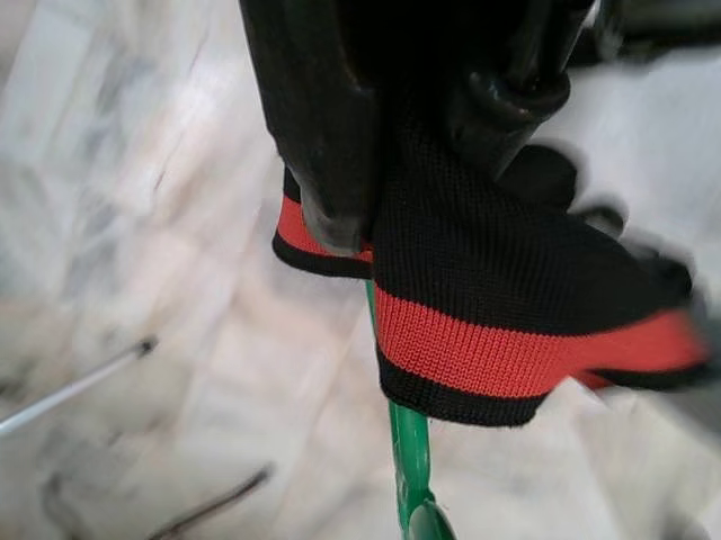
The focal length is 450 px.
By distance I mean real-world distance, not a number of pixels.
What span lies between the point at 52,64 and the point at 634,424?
128.8 centimetres

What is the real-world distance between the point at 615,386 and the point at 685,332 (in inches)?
0.60

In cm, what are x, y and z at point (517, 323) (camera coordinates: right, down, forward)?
(2.2, 0.6, 6.3)

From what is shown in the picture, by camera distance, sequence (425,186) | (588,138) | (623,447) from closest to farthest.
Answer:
(425,186) → (588,138) → (623,447)

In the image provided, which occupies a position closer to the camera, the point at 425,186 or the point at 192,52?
the point at 425,186

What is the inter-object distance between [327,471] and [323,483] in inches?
1.35

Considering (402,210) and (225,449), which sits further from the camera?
(225,449)

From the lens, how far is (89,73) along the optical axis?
82.7 centimetres

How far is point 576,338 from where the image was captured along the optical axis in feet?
0.212

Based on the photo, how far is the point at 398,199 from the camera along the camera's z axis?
0.064m

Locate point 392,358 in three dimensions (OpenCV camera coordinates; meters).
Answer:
(0.005, 0.013, 0.071)

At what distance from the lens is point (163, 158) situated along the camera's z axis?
0.844 m

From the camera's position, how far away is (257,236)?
2.811 ft

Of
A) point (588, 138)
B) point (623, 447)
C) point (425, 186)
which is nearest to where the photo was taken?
point (425, 186)

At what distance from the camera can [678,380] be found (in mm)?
90

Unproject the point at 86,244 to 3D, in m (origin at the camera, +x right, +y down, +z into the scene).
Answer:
(-0.567, -0.070, 0.927)

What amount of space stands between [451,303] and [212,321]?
922 millimetres

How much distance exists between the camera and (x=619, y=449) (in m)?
0.860

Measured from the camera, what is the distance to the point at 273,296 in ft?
2.910

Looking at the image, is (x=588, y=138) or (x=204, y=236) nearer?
(x=588, y=138)

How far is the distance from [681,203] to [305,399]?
0.762 meters

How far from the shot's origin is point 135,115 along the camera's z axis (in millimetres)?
831

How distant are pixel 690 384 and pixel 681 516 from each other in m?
1.059
